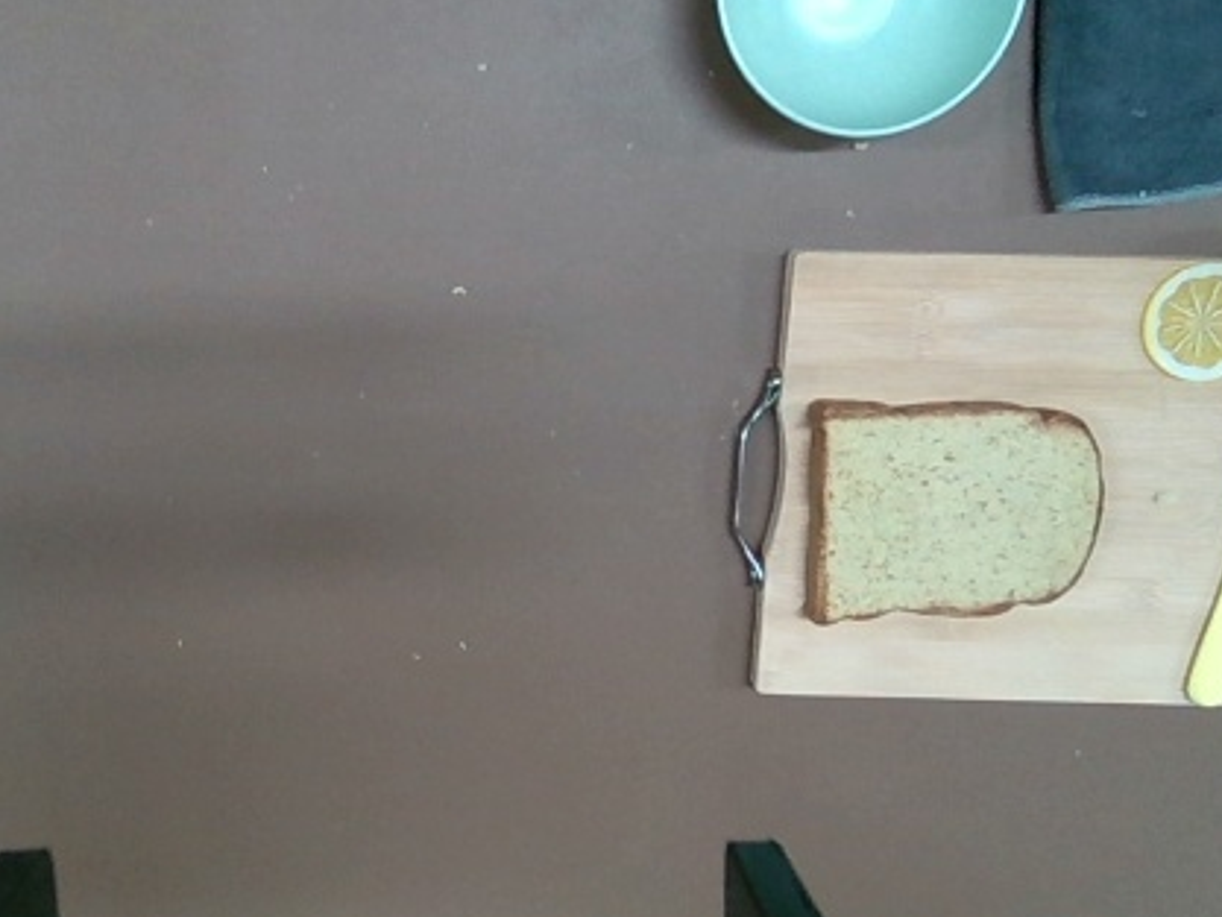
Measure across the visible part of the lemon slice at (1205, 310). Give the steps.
Real span ~ 5.7 cm
Endpoints: (1205, 265), (1205, 379)
Span in pixels = 379 - 265 = 114 px
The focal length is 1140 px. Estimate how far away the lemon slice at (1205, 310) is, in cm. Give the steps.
Distance from the camera = focal length * real span / span in pixels = 1140 * 5.7 / 114 = 57.0 cm
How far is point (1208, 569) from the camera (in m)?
0.590
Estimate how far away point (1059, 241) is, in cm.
56.2
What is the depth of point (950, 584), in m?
0.596
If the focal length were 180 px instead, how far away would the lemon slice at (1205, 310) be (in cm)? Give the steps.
Distance from the camera = focal length * real span / span in pixels = 180 * 5.7 / 114 = 9.0 cm
